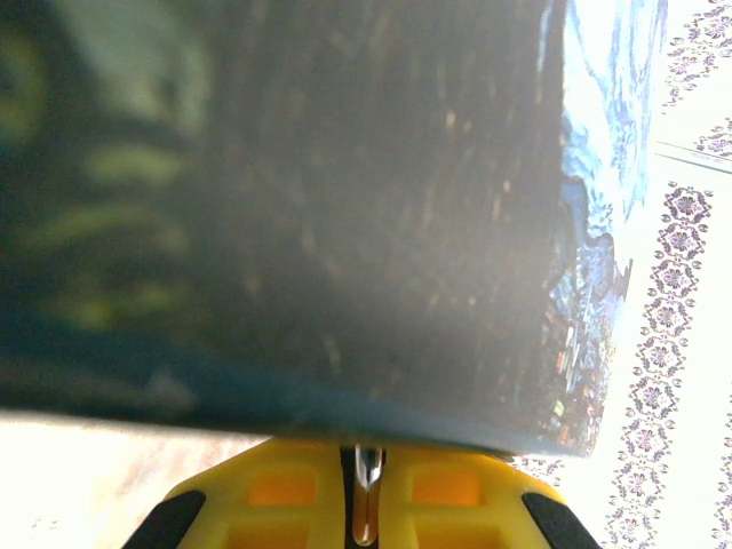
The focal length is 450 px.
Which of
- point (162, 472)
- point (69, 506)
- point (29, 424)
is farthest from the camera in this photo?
point (162, 472)

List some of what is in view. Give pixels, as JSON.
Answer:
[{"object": "likely key", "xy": [366, 503]}]

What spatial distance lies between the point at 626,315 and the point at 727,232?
21.1 centimetres

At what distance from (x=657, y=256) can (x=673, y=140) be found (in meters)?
0.175

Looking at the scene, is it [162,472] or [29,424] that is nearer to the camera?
[29,424]

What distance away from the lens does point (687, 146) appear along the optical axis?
2.193ft

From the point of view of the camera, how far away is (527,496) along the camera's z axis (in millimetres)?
62

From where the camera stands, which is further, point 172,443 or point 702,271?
point 702,271

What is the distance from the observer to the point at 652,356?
25.24 inches

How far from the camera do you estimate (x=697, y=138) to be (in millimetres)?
648

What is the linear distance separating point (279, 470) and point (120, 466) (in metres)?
0.131

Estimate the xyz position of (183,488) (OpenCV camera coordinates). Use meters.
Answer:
(-0.025, 0.030, 0.064)

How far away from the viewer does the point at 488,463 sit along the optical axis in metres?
0.071

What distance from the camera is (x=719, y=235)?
2.217ft

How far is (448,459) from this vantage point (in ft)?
0.237

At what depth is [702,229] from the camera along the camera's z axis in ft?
2.225

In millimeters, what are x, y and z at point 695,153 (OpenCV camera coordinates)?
(510, -188, 671)

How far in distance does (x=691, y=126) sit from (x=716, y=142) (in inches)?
2.04
